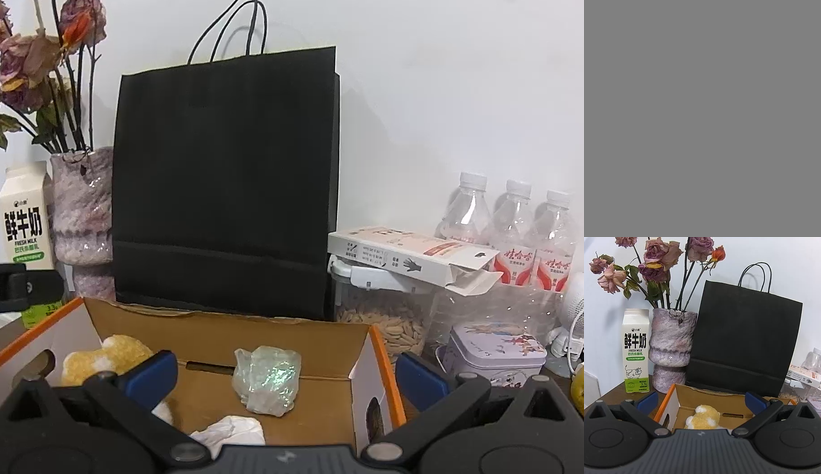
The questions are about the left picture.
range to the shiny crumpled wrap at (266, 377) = 26 cm
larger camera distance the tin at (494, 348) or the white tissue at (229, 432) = the tin
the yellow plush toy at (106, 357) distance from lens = 25 cm
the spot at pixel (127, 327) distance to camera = 34 cm
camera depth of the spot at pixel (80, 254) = 36 cm
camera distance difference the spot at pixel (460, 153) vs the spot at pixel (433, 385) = 27 cm
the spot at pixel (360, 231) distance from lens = 36 cm
